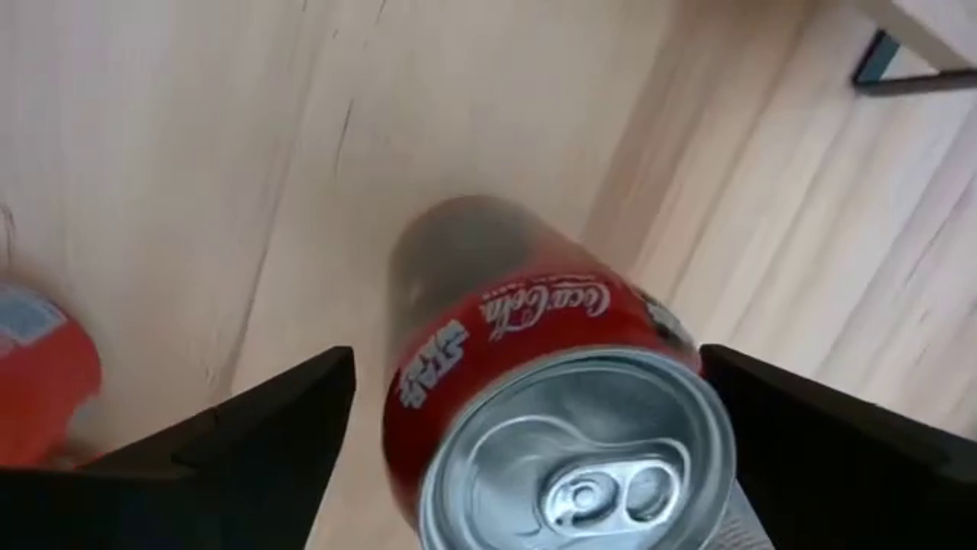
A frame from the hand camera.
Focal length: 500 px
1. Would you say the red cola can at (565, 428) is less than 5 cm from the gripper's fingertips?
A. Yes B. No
A.
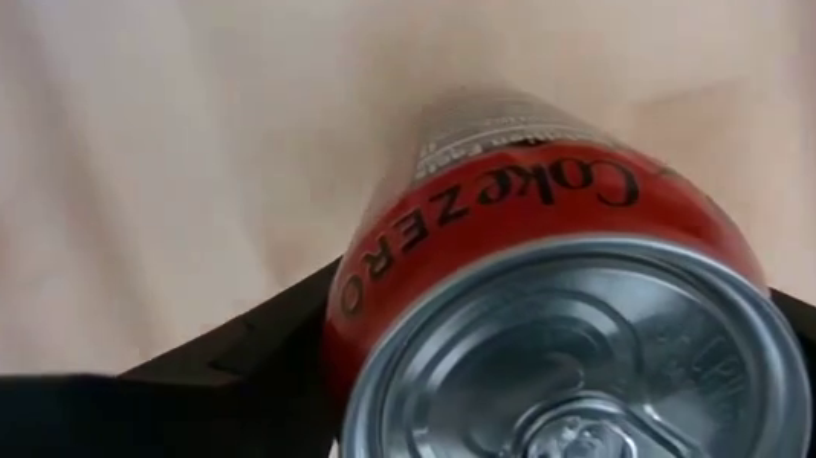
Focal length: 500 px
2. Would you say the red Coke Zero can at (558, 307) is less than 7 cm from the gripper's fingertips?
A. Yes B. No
A.
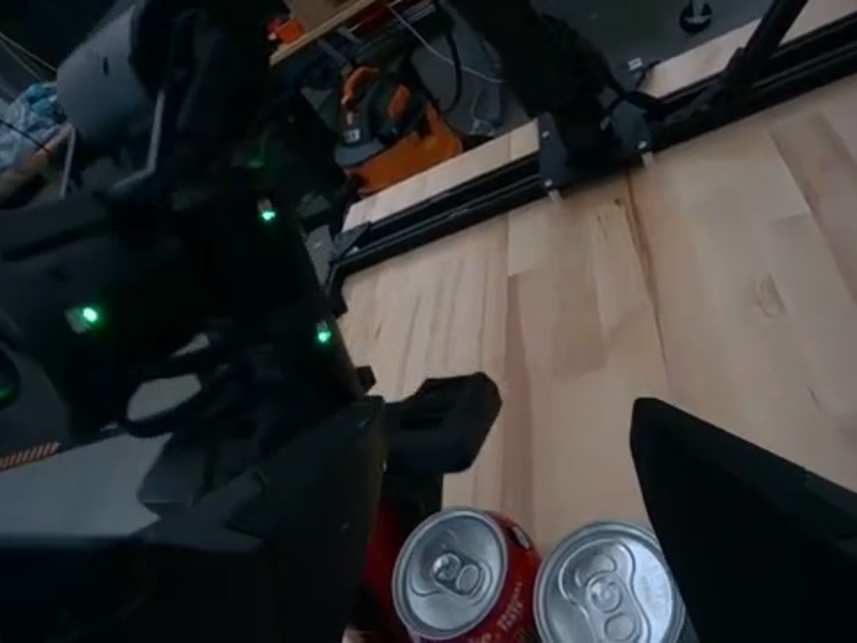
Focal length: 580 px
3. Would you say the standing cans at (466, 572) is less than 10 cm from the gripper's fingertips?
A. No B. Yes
A.
